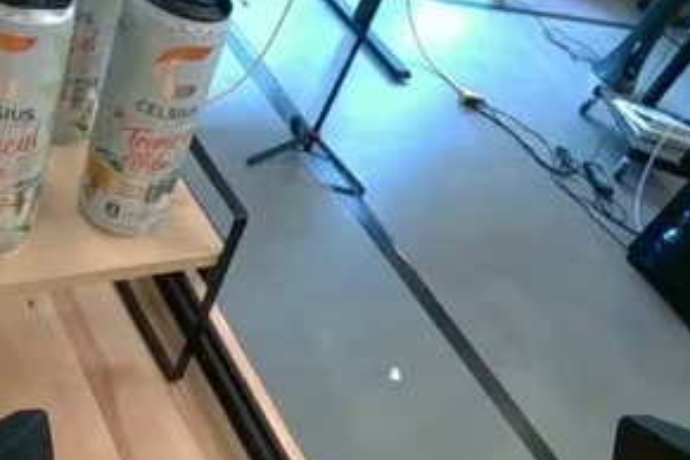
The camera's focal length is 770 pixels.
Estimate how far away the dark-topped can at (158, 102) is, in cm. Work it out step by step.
Physical size ~ 5.3 cm
Edge pixels: (104, 86), (197, 115)
Apparent size = sqrt((197 - 104)**2 + (115 - 86)**2) = 97 px
Depth = focal length * physical size / apparent size = 770 * 5.3 / 97 = 42.1 cm
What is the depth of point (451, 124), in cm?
312.5
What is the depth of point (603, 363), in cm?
236.9
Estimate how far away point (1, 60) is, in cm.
34.9
